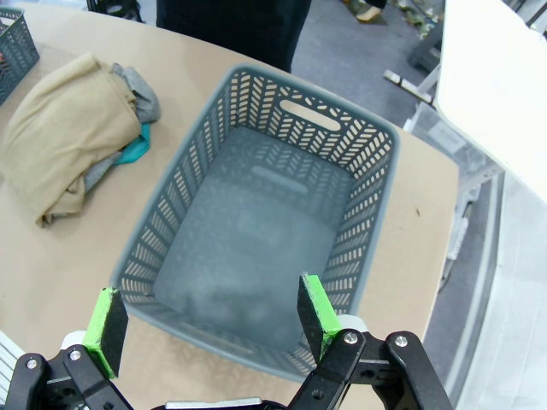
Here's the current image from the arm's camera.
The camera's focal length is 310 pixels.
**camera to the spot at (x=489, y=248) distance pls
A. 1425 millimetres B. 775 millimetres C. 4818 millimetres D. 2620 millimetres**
A. 1425 millimetres

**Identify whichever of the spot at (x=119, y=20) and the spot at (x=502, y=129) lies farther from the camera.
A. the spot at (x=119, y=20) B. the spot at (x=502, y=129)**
B. the spot at (x=502, y=129)

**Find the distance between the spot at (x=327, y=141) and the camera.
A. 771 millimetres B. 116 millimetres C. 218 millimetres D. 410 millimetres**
D. 410 millimetres

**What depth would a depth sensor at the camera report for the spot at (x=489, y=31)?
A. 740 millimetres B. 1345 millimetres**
A. 740 millimetres

